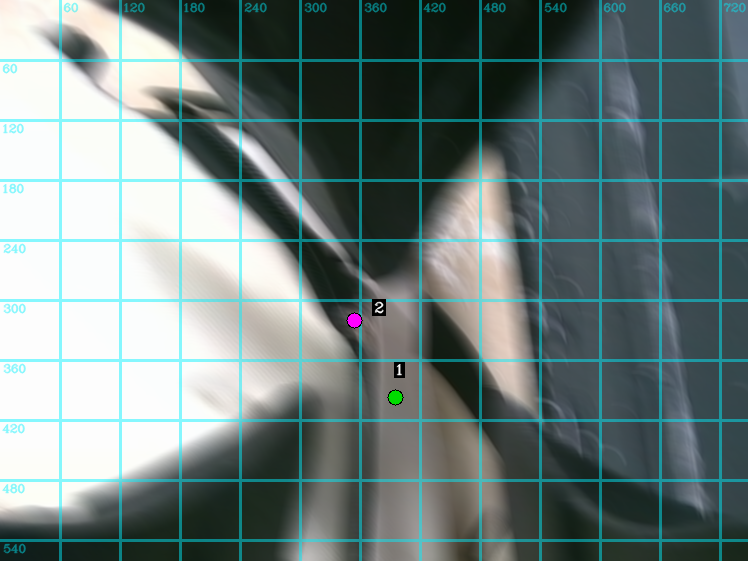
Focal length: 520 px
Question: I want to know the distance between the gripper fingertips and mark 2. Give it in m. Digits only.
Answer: 0.028

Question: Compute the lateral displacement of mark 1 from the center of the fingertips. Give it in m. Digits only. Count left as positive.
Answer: +0.003

